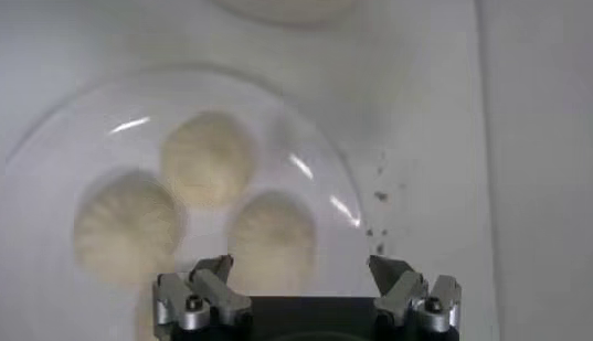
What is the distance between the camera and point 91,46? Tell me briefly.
Roughly 31.4 cm from the viewpoint.

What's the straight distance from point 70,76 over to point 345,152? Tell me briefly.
Just about 25.7 cm.

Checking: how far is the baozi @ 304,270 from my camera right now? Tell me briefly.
The depth is 32.9 cm.

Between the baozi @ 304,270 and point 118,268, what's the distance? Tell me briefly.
The distance is about 15.8 cm.

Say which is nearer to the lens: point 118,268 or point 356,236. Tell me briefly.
point 118,268

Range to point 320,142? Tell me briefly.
Maybe 34.4 cm.

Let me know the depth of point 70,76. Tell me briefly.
Estimated at 30.5 cm.

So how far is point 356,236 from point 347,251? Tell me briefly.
Around 1.6 cm.

